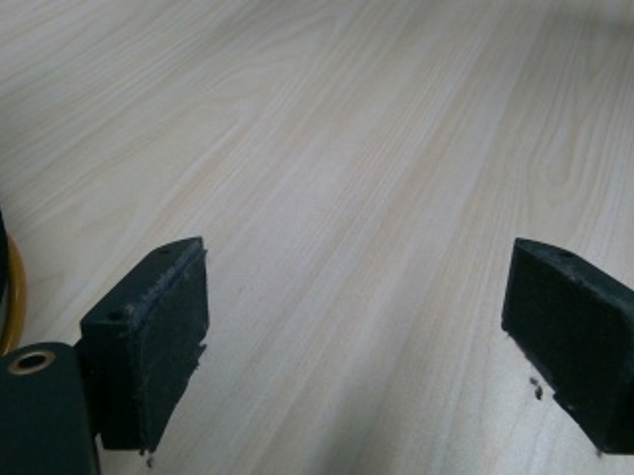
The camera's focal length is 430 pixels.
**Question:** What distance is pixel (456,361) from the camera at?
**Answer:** Close to 150mm.

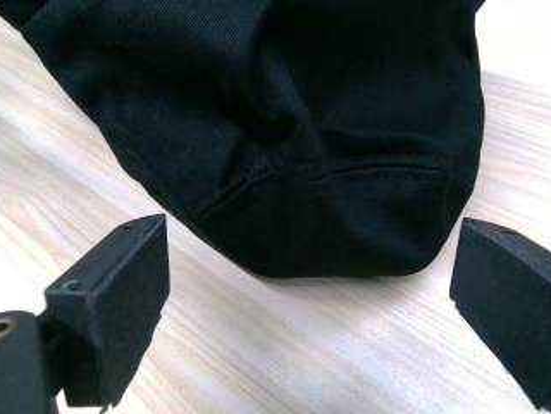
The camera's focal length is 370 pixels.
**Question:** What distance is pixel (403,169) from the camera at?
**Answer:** Close to 153mm.

